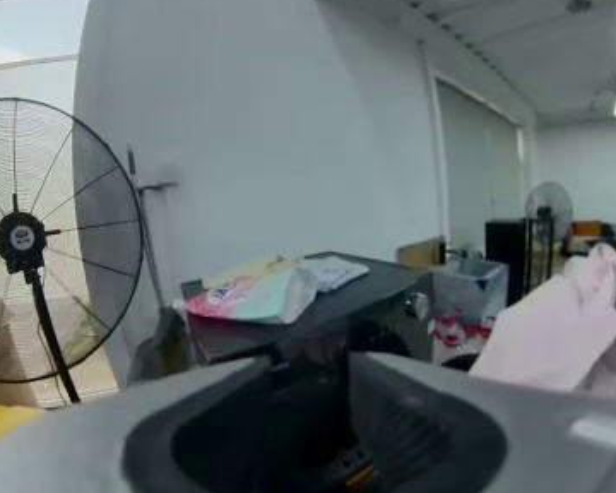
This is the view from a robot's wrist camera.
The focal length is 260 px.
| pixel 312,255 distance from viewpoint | 1018 millimeters. |
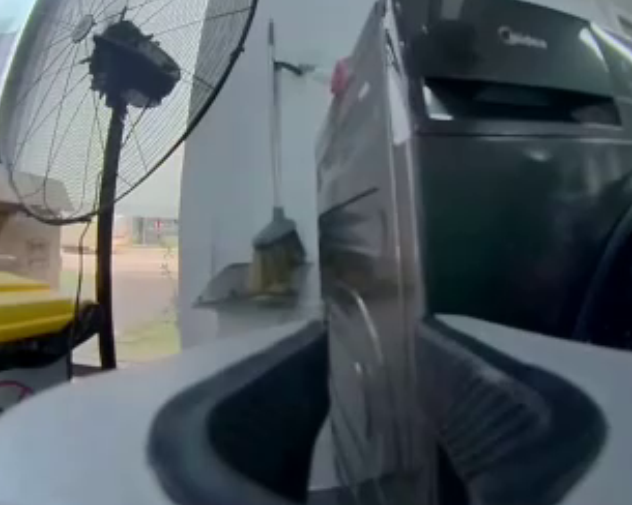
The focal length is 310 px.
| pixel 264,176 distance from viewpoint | 898 millimeters. |
